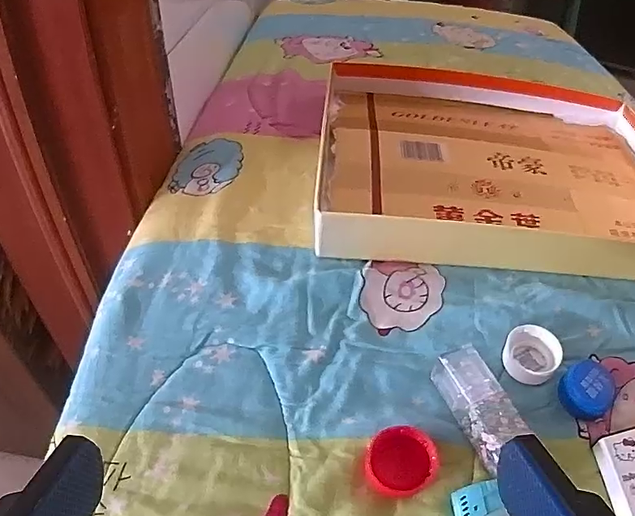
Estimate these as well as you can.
What is the depth value of the spot at 212,457? No need to be exact. Write numbers in words.
Twenty centimetres
What's the range from the camera to the spot at 45,307? No need to be exact. Write numbers in words.
Forty-one centimetres
Determine whether the spot at 555,238 is positioned at a distance of less than 20 centimetres from the camera. Return a boolean.
False
Tell me the distance between the spot at 212,457 and the spot at 6,397. No need to be exact. Write numbers in words.
Fifty-one centimetres
What depth does the camera see the spot at 205,425 at? No need to be exact. Write numbers in words.
Twenty-one centimetres
